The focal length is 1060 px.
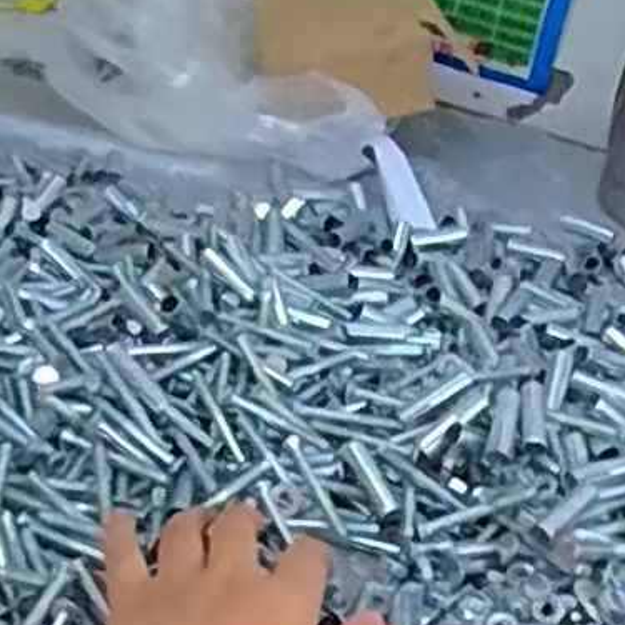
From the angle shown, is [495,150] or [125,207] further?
[495,150]

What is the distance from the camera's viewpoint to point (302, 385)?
53.9 centimetres

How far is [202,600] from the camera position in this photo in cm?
36.9

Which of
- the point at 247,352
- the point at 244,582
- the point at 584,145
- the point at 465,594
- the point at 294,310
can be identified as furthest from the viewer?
the point at 584,145

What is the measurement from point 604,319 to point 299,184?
0.860 ft

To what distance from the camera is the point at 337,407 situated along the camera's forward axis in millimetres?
531

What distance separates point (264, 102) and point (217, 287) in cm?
26.4

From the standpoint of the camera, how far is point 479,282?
649mm

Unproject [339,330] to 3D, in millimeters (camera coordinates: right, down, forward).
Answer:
(14, 10, 574)

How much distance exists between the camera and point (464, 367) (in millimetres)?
556

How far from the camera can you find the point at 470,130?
0.932 meters

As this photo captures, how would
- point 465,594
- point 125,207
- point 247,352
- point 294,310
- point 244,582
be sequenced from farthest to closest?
point 125,207
point 294,310
point 247,352
point 465,594
point 244,582

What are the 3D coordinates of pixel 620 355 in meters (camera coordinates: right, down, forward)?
(0.167, 0.024, 0.575)

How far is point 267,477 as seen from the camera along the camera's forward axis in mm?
482

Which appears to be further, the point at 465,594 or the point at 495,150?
the point at 495,150

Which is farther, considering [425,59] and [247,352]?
[425,59]

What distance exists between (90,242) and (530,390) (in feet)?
0.933

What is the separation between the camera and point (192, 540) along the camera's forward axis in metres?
0.411

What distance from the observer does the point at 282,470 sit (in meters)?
0.488

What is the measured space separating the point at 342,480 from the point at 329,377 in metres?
0.071

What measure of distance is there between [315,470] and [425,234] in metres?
0.249

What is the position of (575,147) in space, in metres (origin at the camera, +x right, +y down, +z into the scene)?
(0.229, -0.143, 0.922)

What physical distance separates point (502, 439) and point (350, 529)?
0.263ft
